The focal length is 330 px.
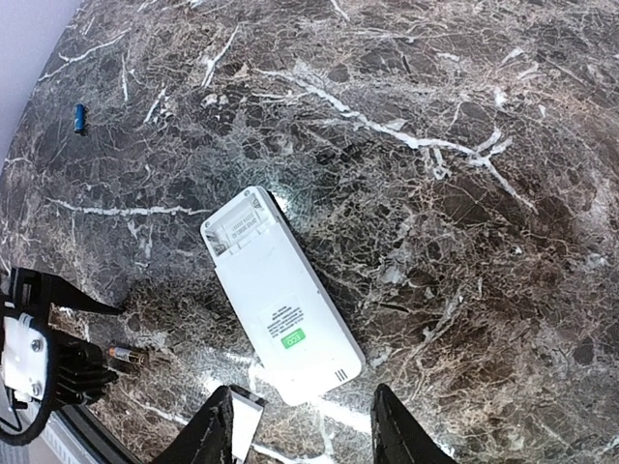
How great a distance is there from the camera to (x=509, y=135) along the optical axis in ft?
0.572

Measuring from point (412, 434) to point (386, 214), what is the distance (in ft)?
0.480

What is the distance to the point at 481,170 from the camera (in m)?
0.179

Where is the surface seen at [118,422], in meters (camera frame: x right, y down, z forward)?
(-0.173, 0.181, 0.247)

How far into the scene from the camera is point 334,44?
0.745ft

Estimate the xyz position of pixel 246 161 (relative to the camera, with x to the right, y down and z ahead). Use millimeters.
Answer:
(-39, -52, 236)

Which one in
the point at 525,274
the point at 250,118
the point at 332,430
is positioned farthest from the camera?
the point at 250,118

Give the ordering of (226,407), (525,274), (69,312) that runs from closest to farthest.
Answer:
(226,407), (525,274), (69,312)

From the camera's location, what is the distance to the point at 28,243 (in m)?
0.347

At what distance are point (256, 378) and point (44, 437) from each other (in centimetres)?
36.7

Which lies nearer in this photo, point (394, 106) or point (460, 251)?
point (460, 251)

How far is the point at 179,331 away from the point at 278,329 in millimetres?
93

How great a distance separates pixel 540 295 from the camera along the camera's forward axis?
156 mm

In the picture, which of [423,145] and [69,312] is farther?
[69,312]

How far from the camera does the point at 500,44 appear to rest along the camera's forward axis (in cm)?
18.2

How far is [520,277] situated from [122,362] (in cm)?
31.4

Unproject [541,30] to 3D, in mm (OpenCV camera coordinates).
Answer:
(181, -152, 171)

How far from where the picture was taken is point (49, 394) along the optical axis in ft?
0.405

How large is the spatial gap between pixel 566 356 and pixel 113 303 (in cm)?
35.0

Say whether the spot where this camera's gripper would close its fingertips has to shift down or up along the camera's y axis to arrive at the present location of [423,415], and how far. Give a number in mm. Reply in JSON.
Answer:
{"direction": "down", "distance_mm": 57}

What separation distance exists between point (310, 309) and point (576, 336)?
165 millimetres

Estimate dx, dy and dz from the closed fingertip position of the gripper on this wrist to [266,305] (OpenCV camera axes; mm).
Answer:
(-21, -8, 101)

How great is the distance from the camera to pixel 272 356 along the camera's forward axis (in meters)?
0.188

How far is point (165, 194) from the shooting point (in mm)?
259

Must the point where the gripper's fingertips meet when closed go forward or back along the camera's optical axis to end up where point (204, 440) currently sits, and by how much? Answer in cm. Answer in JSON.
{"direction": "back", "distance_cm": 3.0}

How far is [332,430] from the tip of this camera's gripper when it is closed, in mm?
119

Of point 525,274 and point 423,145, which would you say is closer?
point 525,274
